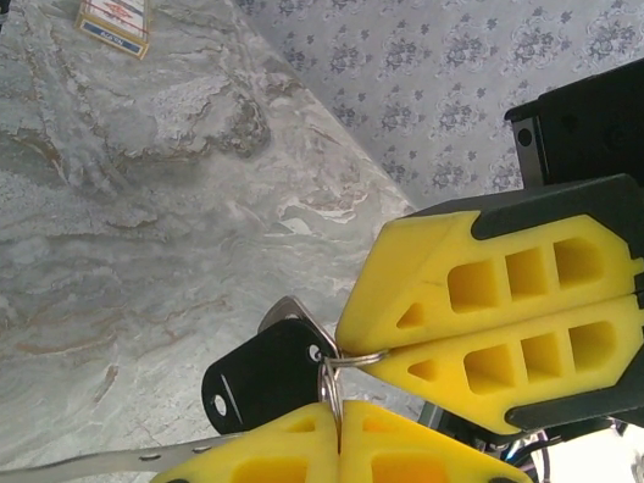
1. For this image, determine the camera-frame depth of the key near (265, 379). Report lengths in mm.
109 mm or so.
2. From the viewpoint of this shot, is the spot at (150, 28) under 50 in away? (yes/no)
Yes
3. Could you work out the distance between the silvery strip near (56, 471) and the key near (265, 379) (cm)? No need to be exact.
I'd say 19 cm.
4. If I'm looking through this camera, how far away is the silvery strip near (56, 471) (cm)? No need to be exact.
23 cm from the camera.
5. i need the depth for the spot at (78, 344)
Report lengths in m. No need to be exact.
Depth: 0.27 m.
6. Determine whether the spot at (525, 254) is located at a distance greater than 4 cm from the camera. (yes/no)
Yes
